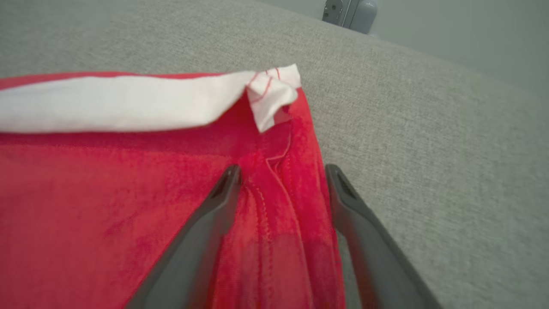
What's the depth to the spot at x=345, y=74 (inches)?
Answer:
5.3 inches
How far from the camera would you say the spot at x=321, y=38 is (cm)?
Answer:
15.3 centimeters
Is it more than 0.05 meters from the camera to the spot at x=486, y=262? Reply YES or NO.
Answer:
YES
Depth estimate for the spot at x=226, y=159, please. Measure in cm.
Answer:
10.1 centimeters
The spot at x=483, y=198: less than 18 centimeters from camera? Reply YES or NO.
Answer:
YES
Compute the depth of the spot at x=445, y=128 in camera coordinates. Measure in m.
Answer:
0.119 meters
